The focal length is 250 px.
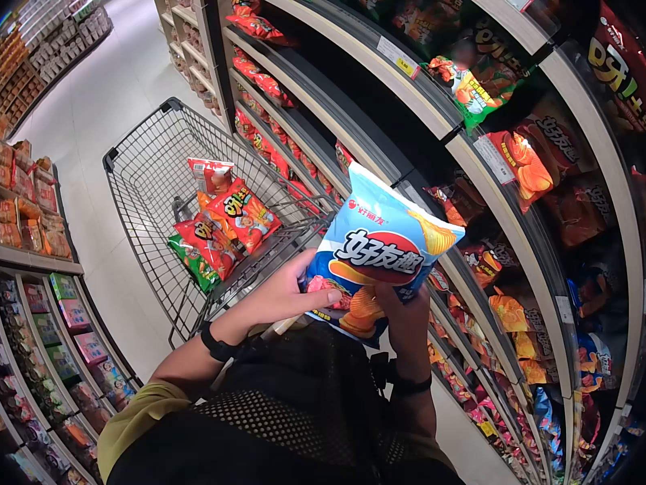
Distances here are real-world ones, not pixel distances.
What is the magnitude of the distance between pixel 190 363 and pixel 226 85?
1.20 metres

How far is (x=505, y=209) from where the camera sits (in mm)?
366

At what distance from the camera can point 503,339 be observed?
0.63 meters

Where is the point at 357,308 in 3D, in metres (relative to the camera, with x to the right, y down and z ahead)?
(0.045, 0.086, 0.316)

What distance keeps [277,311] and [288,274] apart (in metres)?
0.05

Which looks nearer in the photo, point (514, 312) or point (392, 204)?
point (392, 204)

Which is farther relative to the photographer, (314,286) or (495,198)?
(495,198)

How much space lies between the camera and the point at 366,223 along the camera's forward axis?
11.14 inches

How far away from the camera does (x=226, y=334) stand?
31.1 centimetres

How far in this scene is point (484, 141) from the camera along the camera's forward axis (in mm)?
338

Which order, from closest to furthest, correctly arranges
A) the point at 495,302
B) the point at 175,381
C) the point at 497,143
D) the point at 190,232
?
the point at 175,381 → the point at 497,143 → the point at 495,302 → the point at 190,232

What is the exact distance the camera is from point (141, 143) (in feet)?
2.30

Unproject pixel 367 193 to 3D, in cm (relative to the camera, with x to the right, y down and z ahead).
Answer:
(5.2, -5.7, 28.4)

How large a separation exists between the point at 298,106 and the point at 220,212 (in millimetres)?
503

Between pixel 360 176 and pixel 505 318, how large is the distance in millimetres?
647

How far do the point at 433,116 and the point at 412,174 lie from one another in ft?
0.93

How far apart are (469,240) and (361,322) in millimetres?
467

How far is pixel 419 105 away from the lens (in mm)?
372

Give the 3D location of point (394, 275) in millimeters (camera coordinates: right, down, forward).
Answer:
(88, 40, 298)

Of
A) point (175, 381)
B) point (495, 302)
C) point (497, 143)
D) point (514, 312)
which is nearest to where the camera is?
point (175, 381)

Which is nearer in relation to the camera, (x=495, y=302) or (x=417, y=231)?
(x=417, y=231)

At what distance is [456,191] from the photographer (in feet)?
1.88

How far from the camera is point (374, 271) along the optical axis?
299mm
